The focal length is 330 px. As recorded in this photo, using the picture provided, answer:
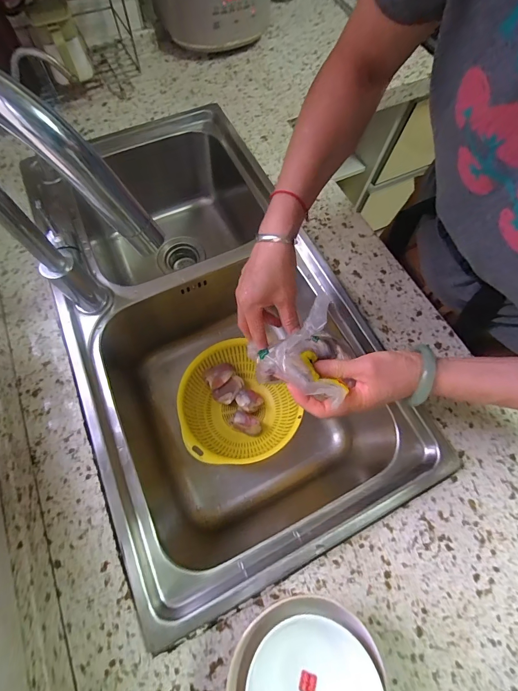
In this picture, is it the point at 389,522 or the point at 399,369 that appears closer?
the point at 399,369

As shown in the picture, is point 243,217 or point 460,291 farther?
point 243,217

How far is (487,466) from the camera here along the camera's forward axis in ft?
1.447

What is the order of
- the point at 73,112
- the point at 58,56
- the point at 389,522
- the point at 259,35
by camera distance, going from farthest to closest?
1. the point at 259,35
2. the point at 73,112
3. the point at 58,56
4. the point at 389,522

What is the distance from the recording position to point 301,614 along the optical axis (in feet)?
1.087

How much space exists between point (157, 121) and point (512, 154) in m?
0.605

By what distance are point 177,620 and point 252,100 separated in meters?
0.840

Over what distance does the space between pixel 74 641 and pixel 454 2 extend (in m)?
0.640

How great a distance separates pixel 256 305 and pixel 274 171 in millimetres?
341

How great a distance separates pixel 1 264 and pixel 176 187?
0.381m

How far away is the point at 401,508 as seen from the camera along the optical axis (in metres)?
0.418

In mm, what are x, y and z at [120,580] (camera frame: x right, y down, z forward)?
(-153, 248, 375)

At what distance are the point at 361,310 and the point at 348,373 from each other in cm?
16.3

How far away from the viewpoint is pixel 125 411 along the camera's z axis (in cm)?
56.8

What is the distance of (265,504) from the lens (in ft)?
1.847

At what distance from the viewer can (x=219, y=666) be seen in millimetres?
362

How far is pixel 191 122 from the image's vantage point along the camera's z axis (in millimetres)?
601

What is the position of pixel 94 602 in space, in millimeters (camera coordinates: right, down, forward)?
(-177, 266, 368)

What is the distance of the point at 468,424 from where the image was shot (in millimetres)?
454

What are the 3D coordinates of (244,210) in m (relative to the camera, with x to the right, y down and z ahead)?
(-0.039, -0.343, 0.775)

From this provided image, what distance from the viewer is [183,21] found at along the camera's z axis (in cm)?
57.1

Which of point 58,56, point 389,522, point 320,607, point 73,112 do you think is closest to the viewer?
point 320,607

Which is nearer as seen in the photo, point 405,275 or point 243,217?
point 405,275
